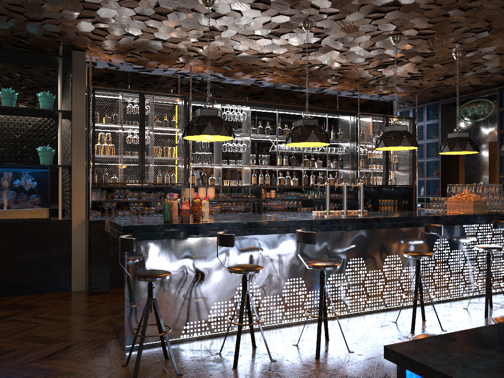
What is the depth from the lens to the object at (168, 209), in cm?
452.8
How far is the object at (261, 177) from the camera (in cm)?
821.4
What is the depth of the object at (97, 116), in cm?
695.0
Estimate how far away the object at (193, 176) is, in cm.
761.3
